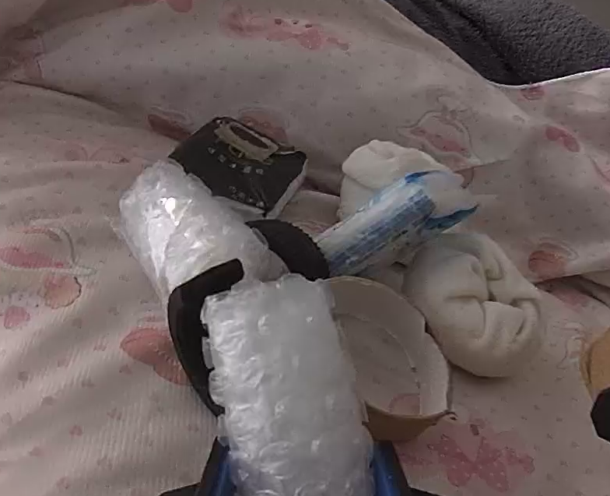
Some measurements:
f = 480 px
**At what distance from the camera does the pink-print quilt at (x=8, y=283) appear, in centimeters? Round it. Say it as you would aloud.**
Fifteen centimetres.

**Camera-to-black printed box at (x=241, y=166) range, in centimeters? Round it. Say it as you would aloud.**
Twenty-two centimetres.

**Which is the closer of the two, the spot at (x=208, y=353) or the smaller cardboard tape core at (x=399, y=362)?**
The spot at (x=208, y=353).

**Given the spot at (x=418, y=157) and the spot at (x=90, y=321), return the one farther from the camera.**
The spot at (x=418, y=157).

